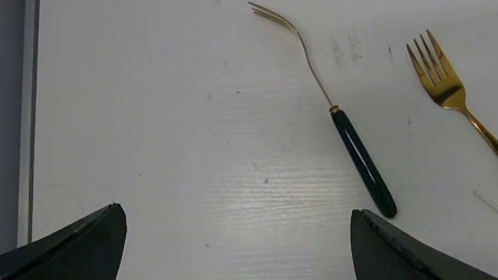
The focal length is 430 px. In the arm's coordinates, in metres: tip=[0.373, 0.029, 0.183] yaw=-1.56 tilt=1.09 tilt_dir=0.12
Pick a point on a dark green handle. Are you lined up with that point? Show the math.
Dark green handle: pixel (376, 186)
Going straight down, the gripper lands at: (293, 234)
Offset right in the picture ≈ 0.059 m
Offset up in the picture ≈ 0.032 m
Picture right, in the arm's axes = (cos(yaw), sin(yaw)) = (cos(-1.56), sin(-1.56)) = (0.011, -1.000)
Picture up, in the arm's axes = (-sin(yaw), cos(yaw)) = (1.000, 0.011)
Move = offset right · picture right + offset up · picture up = 0.059 · (0.011, -1.000) + 0.032 · (1.000, 0.011) = (0.033, -0.059) m
New position = tip + move = (0.373, 0.029) + (0.033, -0.059) = (0.406, -0.030) m
Distance to move = √(0.033² + (-0.059)²) = 0.068 m
Lined up (within 0.02 m)? 0.068 ≥ 0.02, so no
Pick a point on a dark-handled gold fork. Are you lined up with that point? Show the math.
Dark-handled gold fork: pixel (437, 75)
Going straight down, the gripper lands at: (293, 234)
Offset right in the picture ≈ 0.105 m
Offset up in the picture ≈ 0.111 m
Picture right, in the arm's axes = (cos(yaw), sin(yaw)) = (cos(-1.56), sin(-1.56)) = (0.011, -1.000)
Picture up, in the arm's axes = (-sin(yaw), cos(yaw)) = (1.000, 0.011)
Move = offset right · picture right + offset up · picture up = 0.105 · (0.011, -1.000) + 0.111 · (1.000, 0.011) = (0.112, -0.104) m
New position = tip + move = (0.373, 0.029) + (0.112, -0.104) = (0.485, -0.075) m
Distance to move = √(0.112² + (-0.104)²) = 0.153 m
Lined up (within 0.02 m)? 0.153 ≥ 0.02, so no
